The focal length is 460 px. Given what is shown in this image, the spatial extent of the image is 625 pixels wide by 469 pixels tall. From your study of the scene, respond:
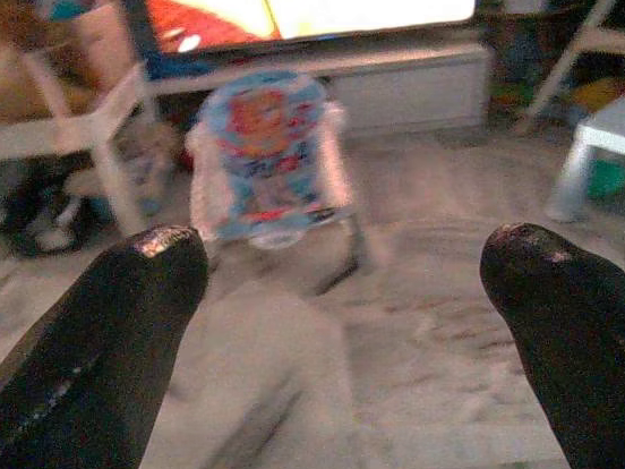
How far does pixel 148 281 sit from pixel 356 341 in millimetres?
972

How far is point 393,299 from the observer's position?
1095 millimetres

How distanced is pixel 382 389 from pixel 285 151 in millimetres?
657

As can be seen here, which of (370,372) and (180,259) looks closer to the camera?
(180,259)

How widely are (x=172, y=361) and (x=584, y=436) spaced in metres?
0.073

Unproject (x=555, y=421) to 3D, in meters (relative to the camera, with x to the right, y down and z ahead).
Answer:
(0.043, 0.033, 0.081)

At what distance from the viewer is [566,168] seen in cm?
119.4

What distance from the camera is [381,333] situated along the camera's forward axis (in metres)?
1.021

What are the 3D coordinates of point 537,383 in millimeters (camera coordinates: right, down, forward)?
(42, 28, 86)

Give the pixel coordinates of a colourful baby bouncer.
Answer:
(265,148)

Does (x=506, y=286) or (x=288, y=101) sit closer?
(x=506, y=286)

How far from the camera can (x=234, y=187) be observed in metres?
1.143

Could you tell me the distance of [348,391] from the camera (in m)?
0.926

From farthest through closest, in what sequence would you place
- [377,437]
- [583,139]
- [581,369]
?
[583,139]
[377,437]
[581,369]

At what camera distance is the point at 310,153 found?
1221 millimetres

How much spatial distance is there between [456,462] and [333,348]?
32.6 centimetres

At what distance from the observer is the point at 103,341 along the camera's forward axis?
0.212ft

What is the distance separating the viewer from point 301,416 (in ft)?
2.946
